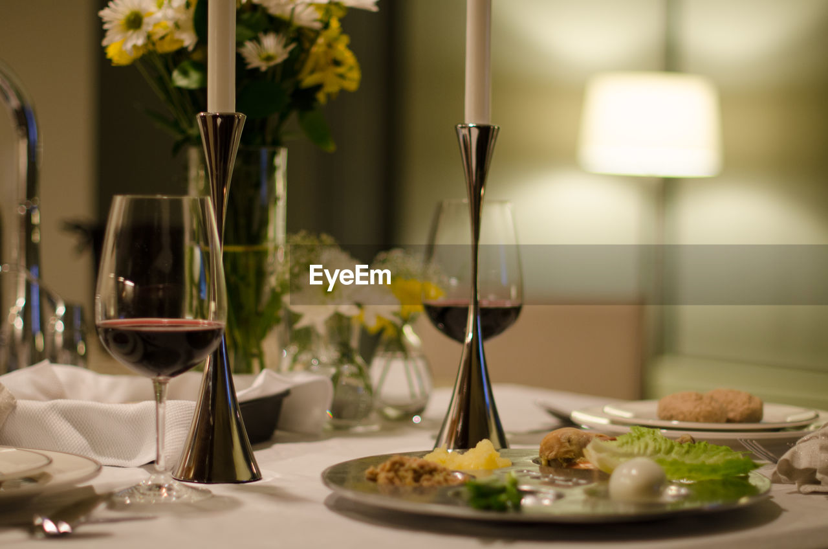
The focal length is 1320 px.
Question: Please tell me the depth of the glass vase located at 253,251 as seen from the camera. Use centimeters.
Answer: 123.6

Question: which is nearer, the point at 456,276 or the silver candlestick holder located at 217,392
Answer: silver candlestick holder located at 217,392

Question: Depth to the wine glass located at 160,307, please. Use centimeters.
Answer: 91.3

Question: how far past the green herb garnish located at 670,455 is the white plate located at 652,417, depth-wise
Use centimeters.
Answer: 27.1

